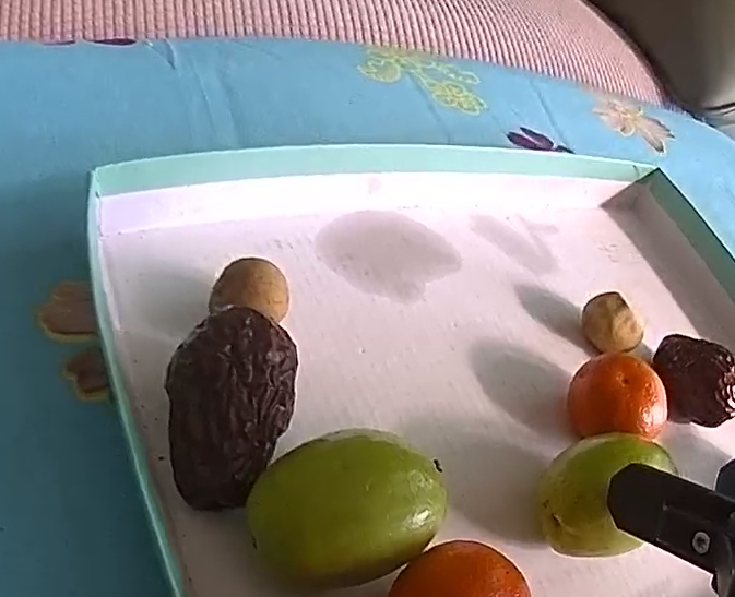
Q: Of the two, point (333, 57) and point (43, 291), which is closest to the camera?
A: point (43, 291)
Q: How far from the camera would you say point (245, 46) is? (in cm) Roughly is fine.
A: around 37 centimeters
Q: Taking 40 centimeters as the threshold, is point (85, 525) beyond it from the camera? (yes/no)
A: no
Q: How far does point (448, 104) lie from the point of view of this shot? (in cm) Roughly is fine.
A: around 38 centimeters
Q: Along the viewing direction, how far away is point (347, 179)? (in cm) Roughly is fine.
A: around 27 centimeters
Q: Estimate the distance that separates point (43, 291) and point (245, 46). (in cm) Roughly is fine.
A: around 21 centimeters
Q: depth from camera for point (206, 521)
(in cm) Roughly is fine.
A: around 17 centimeters
